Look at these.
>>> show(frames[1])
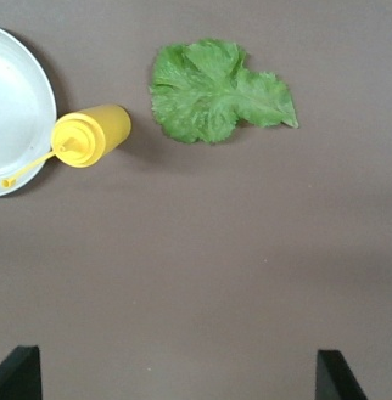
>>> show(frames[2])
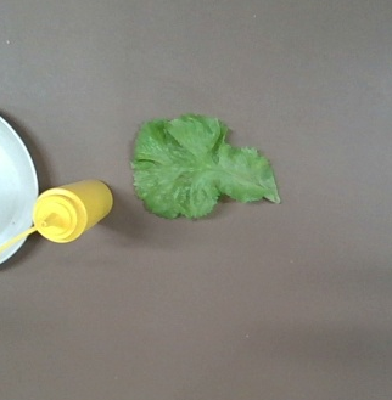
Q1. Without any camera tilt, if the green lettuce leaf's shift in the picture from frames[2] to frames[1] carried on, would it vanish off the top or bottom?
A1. top

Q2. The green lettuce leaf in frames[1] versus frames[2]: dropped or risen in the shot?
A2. risen

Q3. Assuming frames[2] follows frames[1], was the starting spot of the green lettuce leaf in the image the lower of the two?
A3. no

